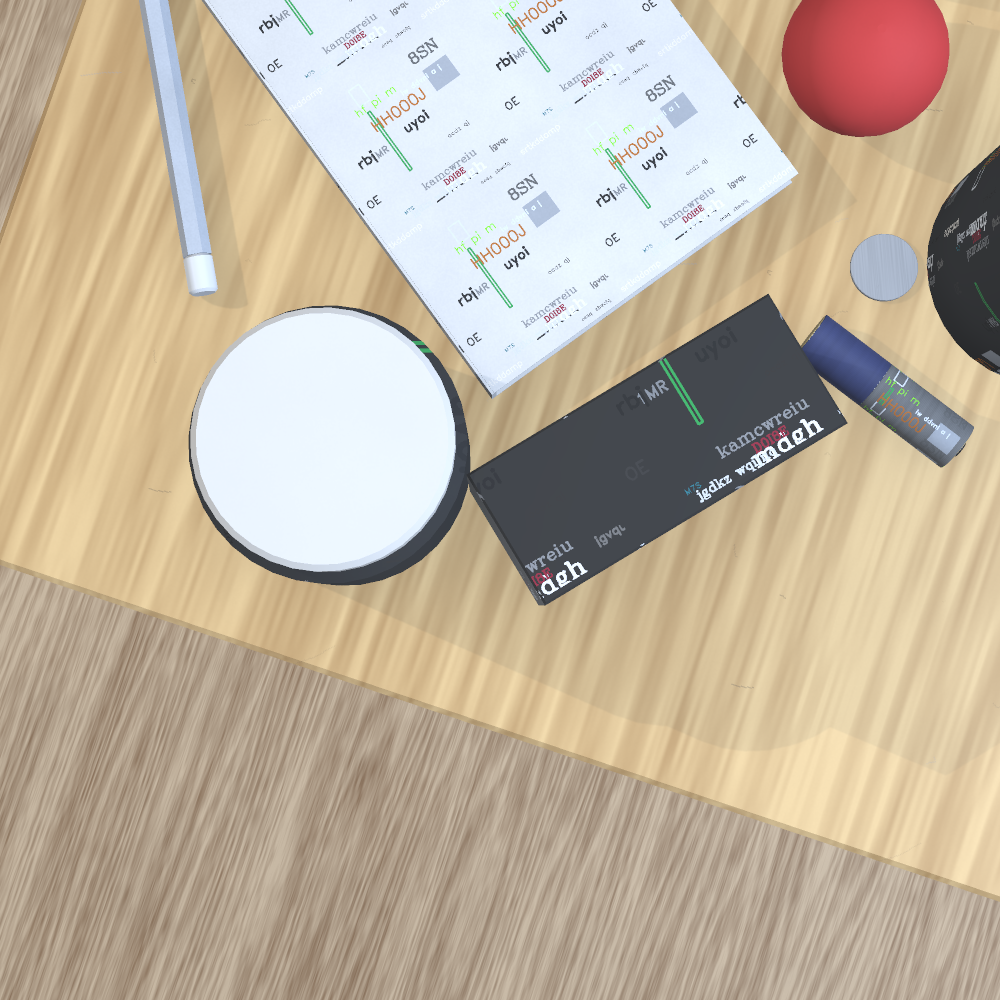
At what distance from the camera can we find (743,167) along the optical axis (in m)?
0.66

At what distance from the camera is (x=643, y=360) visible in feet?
2.21

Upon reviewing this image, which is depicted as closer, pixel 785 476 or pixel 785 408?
pixel 785 408

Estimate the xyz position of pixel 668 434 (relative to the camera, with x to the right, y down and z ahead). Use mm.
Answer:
(52, -20, 580)

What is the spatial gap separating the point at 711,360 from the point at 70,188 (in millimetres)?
248

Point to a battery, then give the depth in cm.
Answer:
(886,392), 65.5 cm

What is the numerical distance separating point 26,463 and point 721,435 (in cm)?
25.3

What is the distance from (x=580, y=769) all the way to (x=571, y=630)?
2.123ft

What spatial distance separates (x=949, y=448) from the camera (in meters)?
0.66

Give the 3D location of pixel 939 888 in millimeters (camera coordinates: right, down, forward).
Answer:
(301, 266, 1296)

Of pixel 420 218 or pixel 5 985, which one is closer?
pixel 420 218

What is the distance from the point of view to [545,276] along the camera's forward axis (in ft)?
2.16

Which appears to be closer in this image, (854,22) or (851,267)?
(854,22)

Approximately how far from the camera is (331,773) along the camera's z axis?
4.263 ft

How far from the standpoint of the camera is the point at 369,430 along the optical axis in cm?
57.4

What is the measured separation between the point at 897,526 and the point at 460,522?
0.509ft

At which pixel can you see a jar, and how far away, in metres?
(330,446), 0.574 metres

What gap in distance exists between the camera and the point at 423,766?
130.0 centimetres

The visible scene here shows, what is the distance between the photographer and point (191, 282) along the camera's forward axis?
0.67 m
